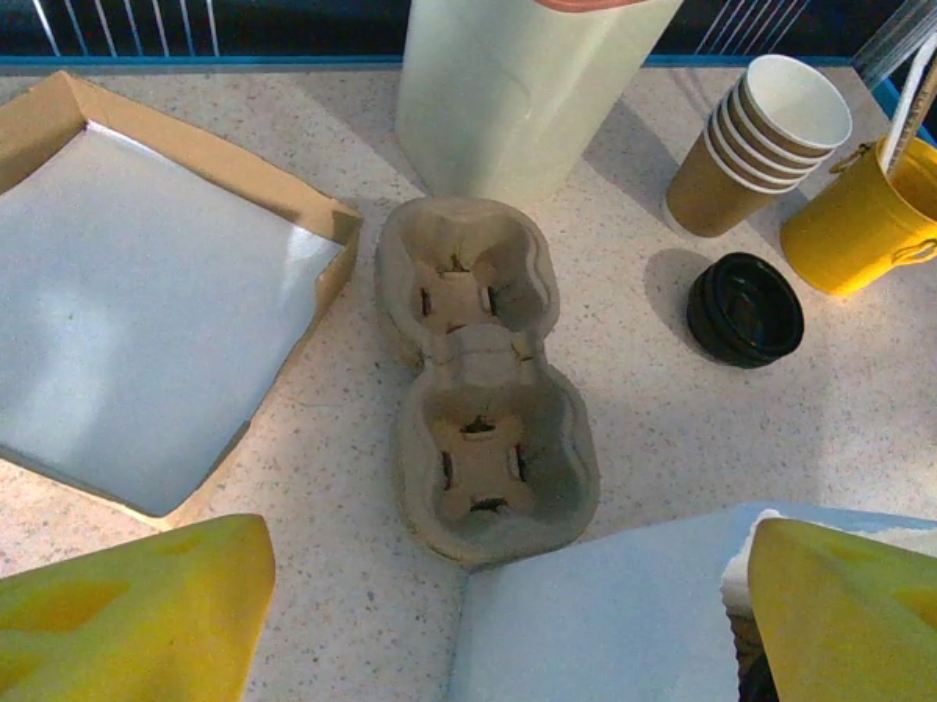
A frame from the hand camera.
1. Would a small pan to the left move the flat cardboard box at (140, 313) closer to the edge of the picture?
no
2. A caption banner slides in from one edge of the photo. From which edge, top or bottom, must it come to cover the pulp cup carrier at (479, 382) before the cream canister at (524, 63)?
bottom
